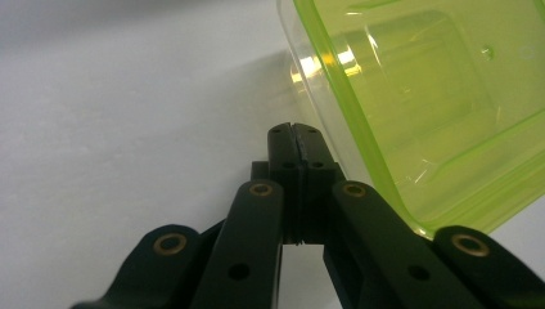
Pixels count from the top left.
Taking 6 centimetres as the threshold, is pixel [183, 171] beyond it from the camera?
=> Yes.
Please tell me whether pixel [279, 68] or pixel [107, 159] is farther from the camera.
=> Pixel [279, 68].
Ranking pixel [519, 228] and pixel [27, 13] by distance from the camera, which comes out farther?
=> Pixel [519, 228].
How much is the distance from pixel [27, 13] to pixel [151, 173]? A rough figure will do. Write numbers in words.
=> Eight centimetres.
